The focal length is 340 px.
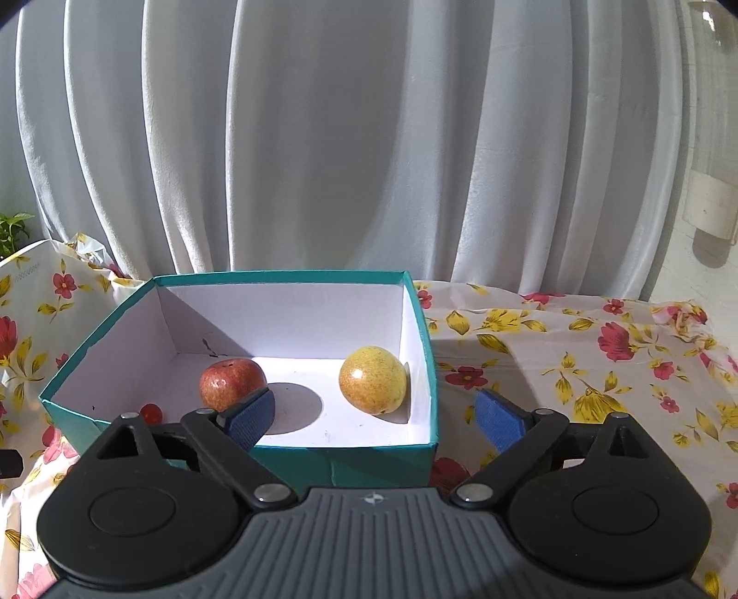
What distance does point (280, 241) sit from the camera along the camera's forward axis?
48.5cm

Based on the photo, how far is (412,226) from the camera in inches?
19.32

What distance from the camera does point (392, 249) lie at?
513 mm

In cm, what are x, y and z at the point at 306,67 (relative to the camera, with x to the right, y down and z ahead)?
(-8.5, -30.9, 35.2)

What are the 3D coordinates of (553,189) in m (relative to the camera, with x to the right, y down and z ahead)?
(0.262, -0.176, 0.430)

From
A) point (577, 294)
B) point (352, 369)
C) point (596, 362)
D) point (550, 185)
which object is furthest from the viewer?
point (577, 294)

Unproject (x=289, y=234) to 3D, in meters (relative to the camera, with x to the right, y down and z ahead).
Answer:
(-0.122, -0.111, 0.483)

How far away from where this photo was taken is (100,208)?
0.404 metres

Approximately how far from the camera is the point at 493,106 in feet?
1.258

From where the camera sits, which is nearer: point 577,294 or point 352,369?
point 352,369

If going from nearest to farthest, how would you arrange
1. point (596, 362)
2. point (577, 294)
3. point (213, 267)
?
point (596, 362) < point (213, 267) < point (577, 294)

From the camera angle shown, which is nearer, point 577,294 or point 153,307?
point 153,307

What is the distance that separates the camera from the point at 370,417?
0.311 metres

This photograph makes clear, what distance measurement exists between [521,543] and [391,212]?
47.5 centimetres

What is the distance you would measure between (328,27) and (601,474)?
0.489 m

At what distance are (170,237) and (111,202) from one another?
0.136 metres

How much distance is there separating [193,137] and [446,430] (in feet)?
1.565

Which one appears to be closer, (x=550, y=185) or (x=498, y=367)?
(x=498, y=367)

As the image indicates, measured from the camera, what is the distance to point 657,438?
0.829 ft

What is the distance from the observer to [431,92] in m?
0.379

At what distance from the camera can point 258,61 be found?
327 mm

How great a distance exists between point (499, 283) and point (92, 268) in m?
0.638

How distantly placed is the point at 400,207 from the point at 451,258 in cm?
11.5
